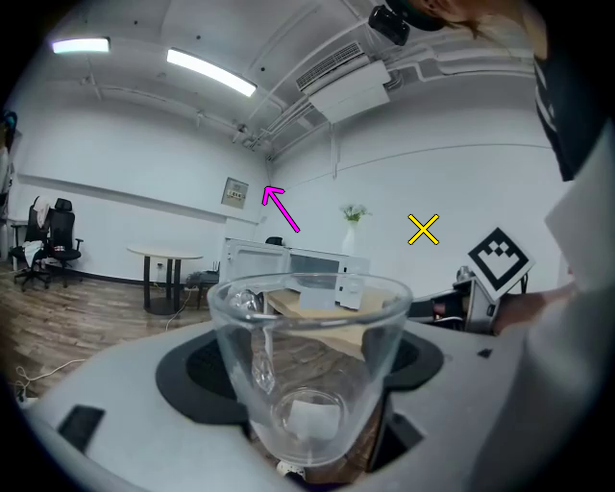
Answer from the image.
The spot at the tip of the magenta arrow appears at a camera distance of 3.18 metres.
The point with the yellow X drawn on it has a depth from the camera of 1.07 metres.
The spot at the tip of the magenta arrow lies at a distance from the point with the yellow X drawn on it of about 3.14 metres.
